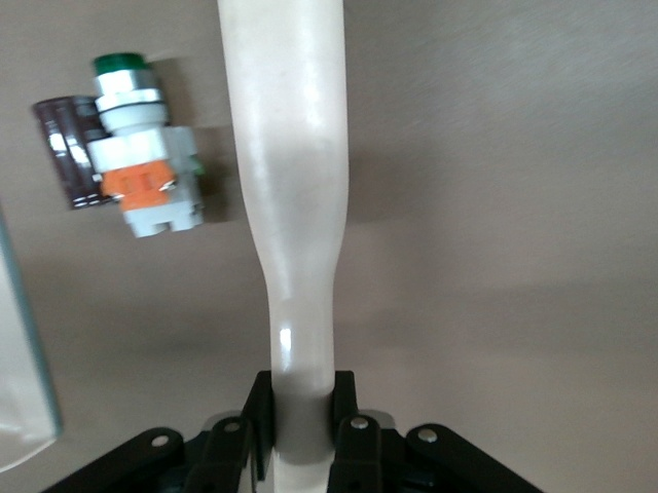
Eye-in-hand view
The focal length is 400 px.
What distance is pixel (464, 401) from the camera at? approx. 22.0cm
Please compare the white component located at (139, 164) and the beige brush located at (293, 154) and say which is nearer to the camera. the beige brush
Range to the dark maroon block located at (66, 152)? approx. 19.0cm
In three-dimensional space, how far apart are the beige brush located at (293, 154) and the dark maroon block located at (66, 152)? approx. 13.2cm
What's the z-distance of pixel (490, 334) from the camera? approx. 20.6cm
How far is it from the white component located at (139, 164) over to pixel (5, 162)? approx. 10.4cm
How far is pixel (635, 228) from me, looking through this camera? approx. 18.0cm
